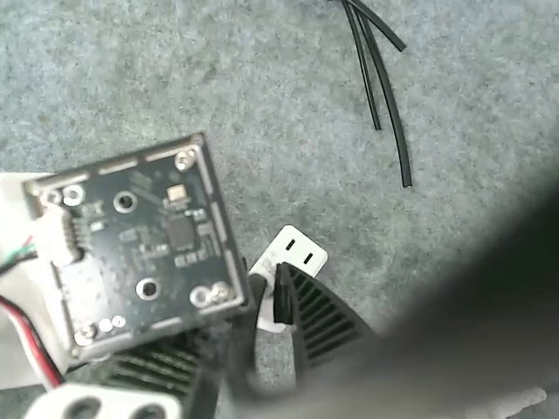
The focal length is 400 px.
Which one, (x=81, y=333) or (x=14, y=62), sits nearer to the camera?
(x=81, y=333)

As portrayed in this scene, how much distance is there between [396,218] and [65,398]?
0.657 ft

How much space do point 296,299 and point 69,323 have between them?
0.185 ft

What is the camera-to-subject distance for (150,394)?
2.95 inches

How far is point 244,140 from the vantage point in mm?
243

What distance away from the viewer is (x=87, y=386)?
0.075 metres

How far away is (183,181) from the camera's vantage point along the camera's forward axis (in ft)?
0.269

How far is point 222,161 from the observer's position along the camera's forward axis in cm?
24.0

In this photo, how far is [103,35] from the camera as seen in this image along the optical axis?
0.253 metres

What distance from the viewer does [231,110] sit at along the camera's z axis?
24.6cm

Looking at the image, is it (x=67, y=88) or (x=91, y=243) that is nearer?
(x=91, y=243)

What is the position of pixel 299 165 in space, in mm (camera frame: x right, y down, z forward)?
(15, -24, 241)

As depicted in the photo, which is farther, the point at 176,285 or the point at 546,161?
the point at 546,161

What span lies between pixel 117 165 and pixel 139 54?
198 mm

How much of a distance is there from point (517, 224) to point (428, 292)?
0.070 m

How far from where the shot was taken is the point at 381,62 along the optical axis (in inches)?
9.88

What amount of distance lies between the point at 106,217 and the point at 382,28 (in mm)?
217

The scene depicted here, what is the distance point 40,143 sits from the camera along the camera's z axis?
0.240m

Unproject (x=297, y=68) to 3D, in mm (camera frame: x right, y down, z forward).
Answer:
(14, -87, 253)

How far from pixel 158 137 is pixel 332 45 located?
12.5 centimetres

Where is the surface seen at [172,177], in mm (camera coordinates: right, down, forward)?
(-21, -6, 82)
